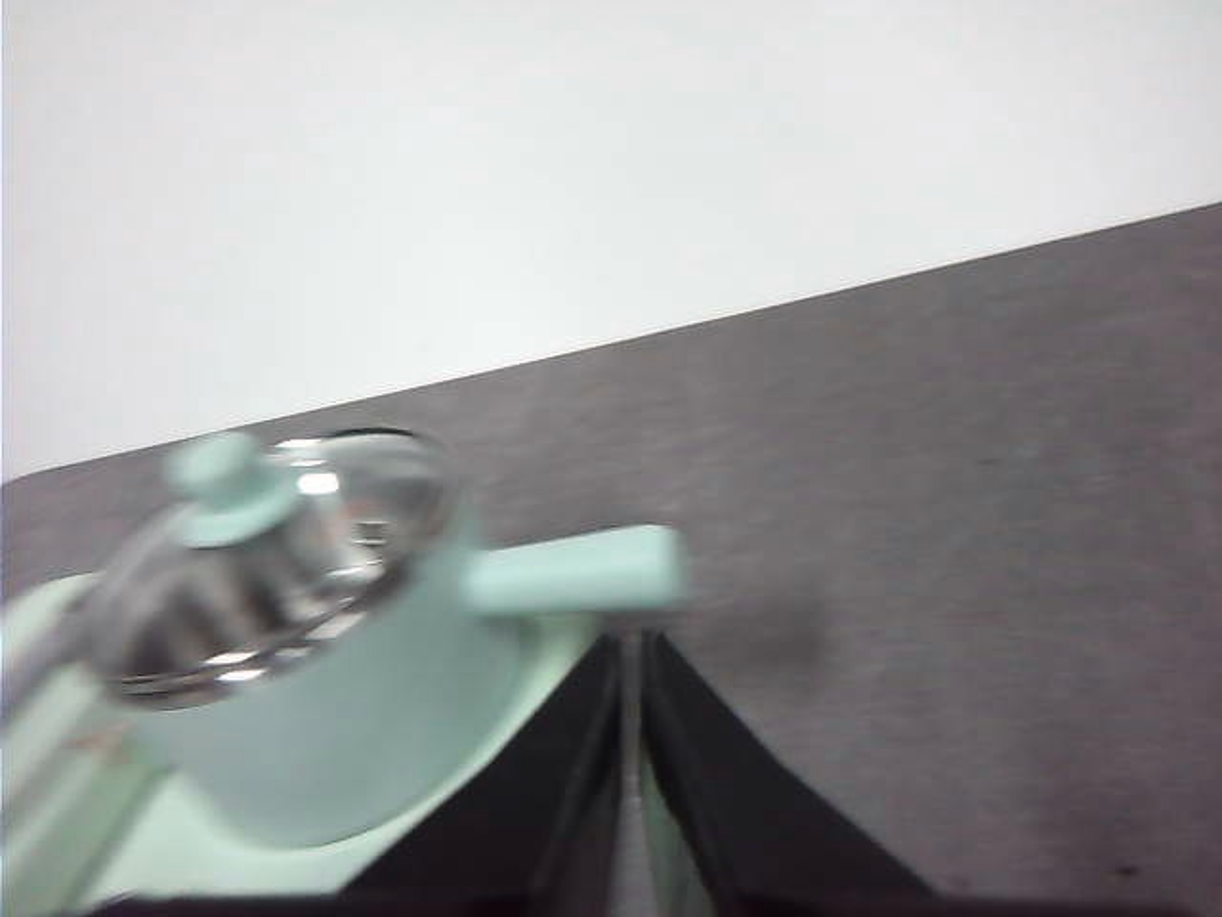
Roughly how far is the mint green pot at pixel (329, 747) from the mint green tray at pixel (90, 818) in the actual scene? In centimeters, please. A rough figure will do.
13
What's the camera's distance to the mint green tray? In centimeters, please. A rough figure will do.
35
